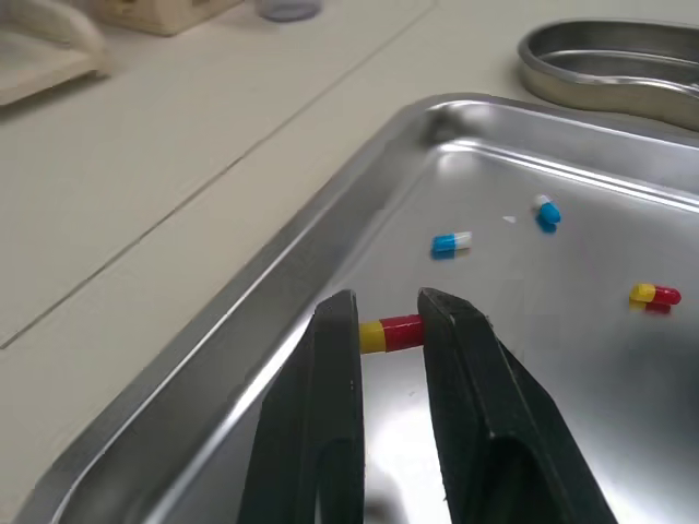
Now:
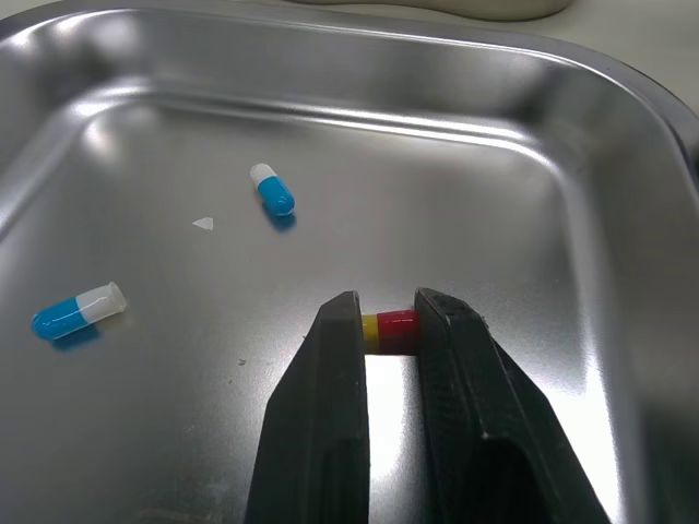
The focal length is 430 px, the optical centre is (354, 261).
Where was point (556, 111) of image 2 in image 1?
out of view
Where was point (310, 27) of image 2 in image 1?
[592, 127]
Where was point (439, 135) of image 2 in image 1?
[667, 202]
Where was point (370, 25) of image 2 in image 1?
[633, 131]
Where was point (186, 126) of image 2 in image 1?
[502, 170]
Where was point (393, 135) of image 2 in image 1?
[635, 197]
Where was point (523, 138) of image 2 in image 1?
out of view
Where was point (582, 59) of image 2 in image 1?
out of view
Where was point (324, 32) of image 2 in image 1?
[601, 131]
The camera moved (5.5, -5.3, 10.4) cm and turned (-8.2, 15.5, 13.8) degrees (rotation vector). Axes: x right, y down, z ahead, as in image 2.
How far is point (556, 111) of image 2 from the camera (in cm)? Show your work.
Same point in image 1: out of view, so can't triangulate
Depth ≈ 12.8 cm
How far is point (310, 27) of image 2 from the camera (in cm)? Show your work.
Same point in image 1: (592, 127)
Lens distortion: small
Corrected for the turn = (592, 127) rotated by (8.2, -15.5, -13.8) degrees = (424, 34)
Disparity in x = 424 − 310 = 114 px
Pixels from centre = 424 − 354 = 70 px
Depth = (focal length × move right − pixels from centre × move ahead) ÷ disparity = (430 × 5.5 − 70 × 10.4) ÷ 114 = (2365 − 728) ÷ 114 = 1637 ÷ 114 = 14.4 cm
